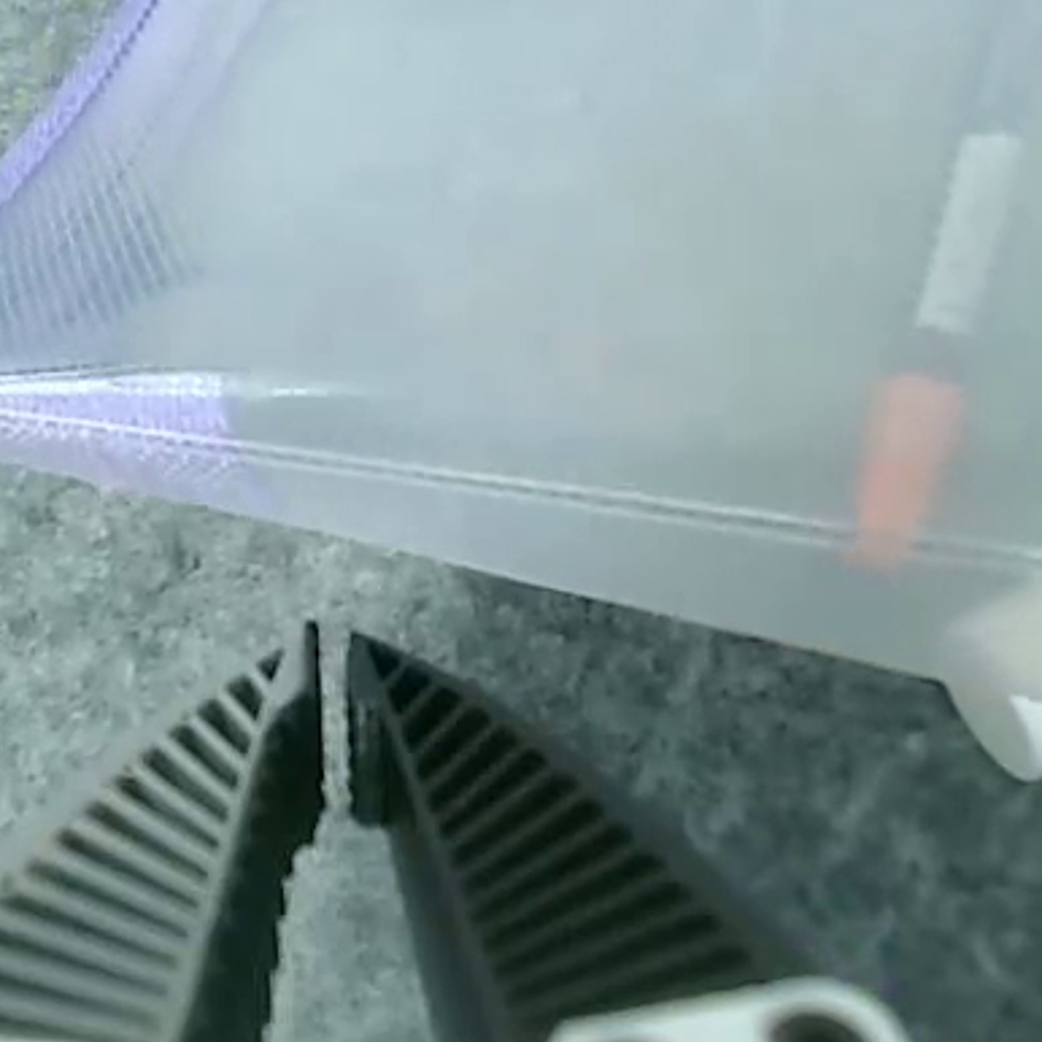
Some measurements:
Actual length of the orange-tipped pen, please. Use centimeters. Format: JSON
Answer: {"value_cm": 2.6}
